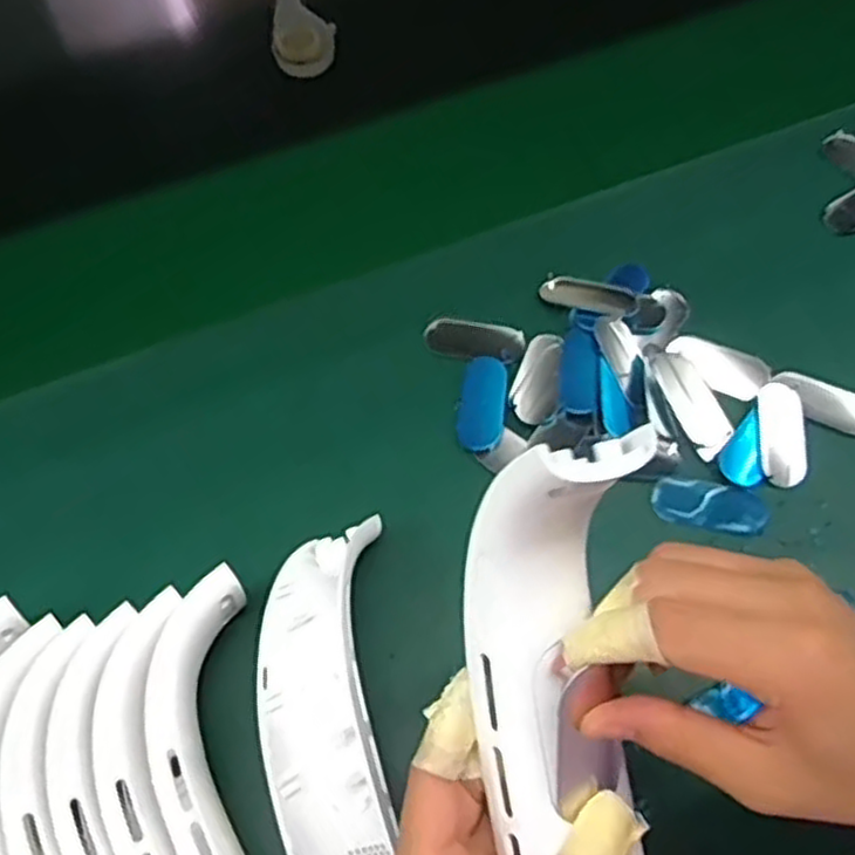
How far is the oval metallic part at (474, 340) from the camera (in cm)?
49.4
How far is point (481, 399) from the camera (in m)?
0.472
